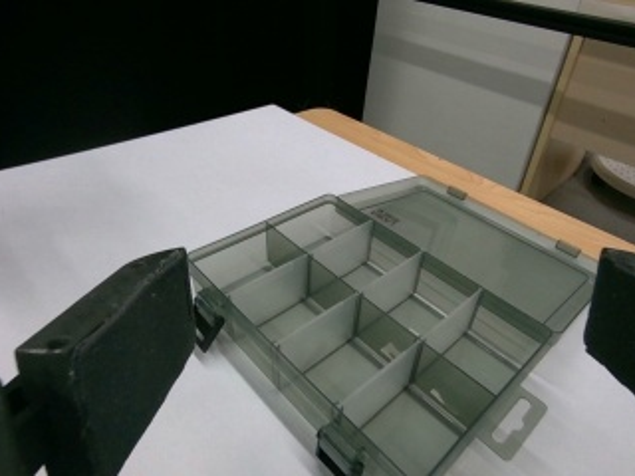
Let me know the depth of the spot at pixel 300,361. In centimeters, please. approximately 25.3 cm
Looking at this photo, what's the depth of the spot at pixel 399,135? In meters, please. approximately 1.711 m
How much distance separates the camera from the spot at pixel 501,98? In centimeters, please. approximately 134.2 cm
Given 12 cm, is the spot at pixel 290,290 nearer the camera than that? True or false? false
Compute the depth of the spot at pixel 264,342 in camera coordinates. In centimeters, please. approximately 23.3 cm
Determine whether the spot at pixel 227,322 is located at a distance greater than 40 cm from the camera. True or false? false
